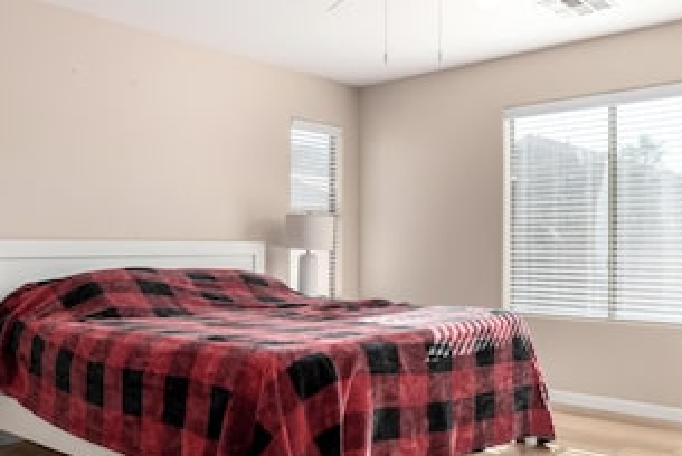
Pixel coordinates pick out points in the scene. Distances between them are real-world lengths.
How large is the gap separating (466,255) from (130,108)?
255cm

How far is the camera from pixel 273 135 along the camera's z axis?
533 cm

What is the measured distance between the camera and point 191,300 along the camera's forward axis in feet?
13.2

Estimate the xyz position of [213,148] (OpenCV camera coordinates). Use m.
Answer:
(-0.87, -0.55, 4.96)

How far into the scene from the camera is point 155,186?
15.1 feet

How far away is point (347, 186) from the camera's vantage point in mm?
5925

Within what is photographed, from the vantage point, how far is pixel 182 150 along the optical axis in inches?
188

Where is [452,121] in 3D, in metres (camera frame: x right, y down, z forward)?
(0.85, -0.81, 5.38)

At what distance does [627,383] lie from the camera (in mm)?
4410

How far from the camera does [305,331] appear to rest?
117 inches

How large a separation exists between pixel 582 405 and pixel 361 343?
2.57 m

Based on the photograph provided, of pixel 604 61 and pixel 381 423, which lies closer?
pixel 381 423

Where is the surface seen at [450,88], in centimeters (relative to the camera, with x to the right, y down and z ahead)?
(84, -106, 540)

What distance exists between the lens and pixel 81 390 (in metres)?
2.95

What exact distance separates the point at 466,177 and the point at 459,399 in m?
2.53

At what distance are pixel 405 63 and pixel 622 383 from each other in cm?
267

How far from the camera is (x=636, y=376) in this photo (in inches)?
172

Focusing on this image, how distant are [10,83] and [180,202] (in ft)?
4.07

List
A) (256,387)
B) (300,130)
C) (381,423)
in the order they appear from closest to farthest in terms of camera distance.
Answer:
(256,387) < (381,423) < (300,130)

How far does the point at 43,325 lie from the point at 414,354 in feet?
5.67

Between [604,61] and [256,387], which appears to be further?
[604,61]

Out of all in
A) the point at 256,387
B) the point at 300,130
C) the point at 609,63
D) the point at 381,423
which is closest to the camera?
the point at 256,387
